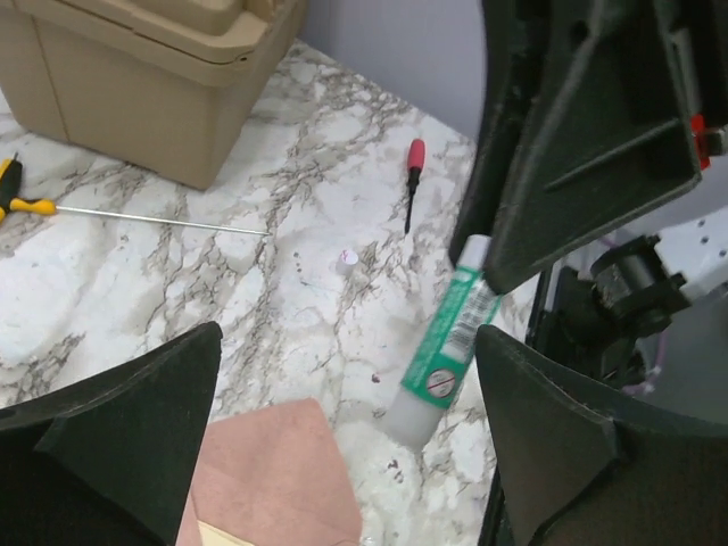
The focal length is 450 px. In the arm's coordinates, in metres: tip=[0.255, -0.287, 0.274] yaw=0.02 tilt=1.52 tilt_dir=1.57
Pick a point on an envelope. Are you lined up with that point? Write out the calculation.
Envelope: at (271, 486)
Going straight down, the gripper lands at: (255, 491)
Gap right in the picture ≈ 0.012 m
Gap up in the picture ≈ 0.004 m
Picture right, in the arm's axes = (cos(yaw), sin(yaw)) = (cos(0.02), sin(0.02)) = (1.000, 0.020)
Picture up, in the arm's axes = (-sin(yaw), cos(yaw)) = (-0.020, 1.000)
Move = gap right × picture right + gap up × picture up = 0.012 × (1.000, 0.020) + 0.004 × (-0.020, 1.000) = (0.012, 0.004) m
Goal = tip + move = (0.255, -0.287) + (0.012, 0.004) = (0.267, -0.283) m
Length of the move = √(0.012² + 0.004²) = 0.013 m
Lined up (within 0.02 m)? 0.013 < 0.02, so yes
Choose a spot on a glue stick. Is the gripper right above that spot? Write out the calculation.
Glue stick: at (433, 378)
Going straight down, the gripper lands at: (255, 491)
Gap right in the picture ≈ 0.031 m
Gap up in the picture ≈ -0.011 m, after correcting for the viewing angle (in raw pixels, the point is above the landing spot)
Picture right, in the arm's axes = (cos(yaw), sin(yaw)) = (cos(0.02), sin(0.02)) = (1.000, 0.020)
Picture up, in the arm's axes = (-sin(yaw), cos(yaw)) = (-0.020, 1.000)
Move = gap right × picture right + gap up × picture up = 0.031 × (1.000, 0.020) + (-0.011) × (-0.020, 1.000) = (0.031, -0.010) m
Goal = tip + move = (0.255, -0.287) + (0.031, -0.010) = (0.286, -0.297) m
Length of the move = √(0.031² + (-0.010)²) = 0.033 m
Lined up (within 0.02 m)? 0.033 ≥ 0.02, so no
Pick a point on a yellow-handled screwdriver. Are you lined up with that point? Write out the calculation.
Yellow-handled screwdriver: at (11, 167)
Going straight down, the gripper lands at: (255, 491)
Gap right in the picture ≈ -0.268 m
Gap up in the picture ≈ 0.259 m
Picture right, in the arm's axes = (cos(yaw), sin(yaw)) = (cos(0.02), sin(0.02)) = (1.000, 0.020)
Picture up, in the arm's axes = (-sin(yaw), cos(yaw)) = (-0.020, 1.000)
Move = gap right × picture right + gap up × picture up = -0.268 × (1.000, 0.020) + 0.259 × (-0.020, 1.000) = (-0.273, 0.254) m
Goal = tip + move = (0.255, -0.287) + (-0.273, 0.254) = (-0.018, -0.033) m
Length of the move = √((-0.273)² + 0.254²) = 0.373 m
Lined up (within 0.02 m)? 0.373 ≥ 0.02, so no
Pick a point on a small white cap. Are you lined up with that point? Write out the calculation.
Small white cap: at (347, 262)
Going straight down, the gripper lands at: (255, 491)
Gap right in the picture ≈ 0.061 m
Gap up in the picture ≈ 0.224 m
Picture right, in the arm's axes = (cos(yaw), sin(yaw)) = (cos(0.02), sin(0.02)) = (1.000, 0.020)
Picture up, in the arm's axes = (-sin(yaw), cos(yaw)) = (-0.020, 1.000)
Move = gap right × picture right + gap up × picture up = 0.061 × (1.000, 0.020) + 0.224 × (-0.020, 1.000) = (0.057, 0.225) m
Goal = tip + move = (0.255, -0.287) + (0.057, 0.225) = (0.312, -0.062) m
Length of the move = √(0.057² + 0.225²) = 0.232 m
Lined up (within 0.02 m)? 0.232 ≥ 0.02, so no
